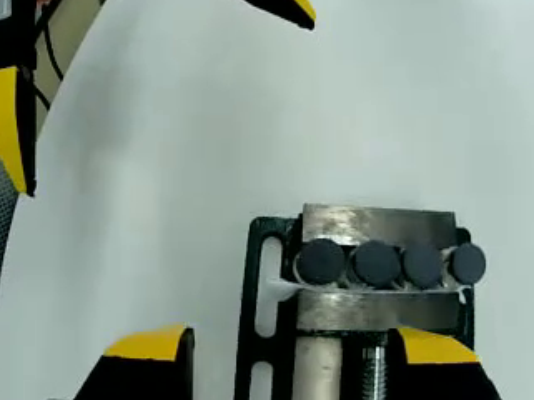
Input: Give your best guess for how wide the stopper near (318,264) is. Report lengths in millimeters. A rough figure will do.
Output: 20 millimeters
